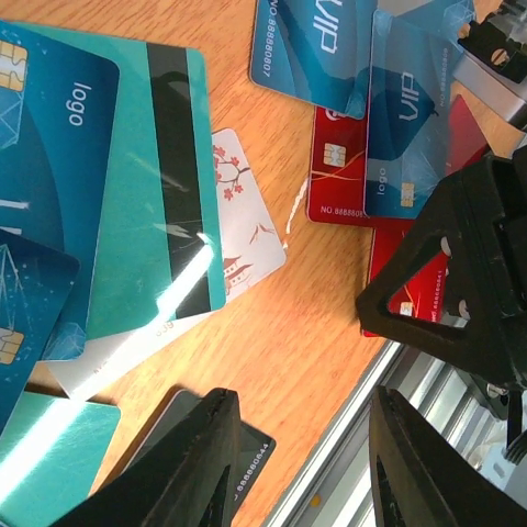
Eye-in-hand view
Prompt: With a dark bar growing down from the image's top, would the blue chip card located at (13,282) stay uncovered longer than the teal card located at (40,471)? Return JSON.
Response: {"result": "no"}

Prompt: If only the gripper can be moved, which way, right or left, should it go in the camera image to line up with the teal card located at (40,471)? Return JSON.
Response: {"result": "left"}

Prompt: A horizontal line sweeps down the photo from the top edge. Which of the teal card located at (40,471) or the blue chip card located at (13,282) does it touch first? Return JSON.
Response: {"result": "the blue chip card"}

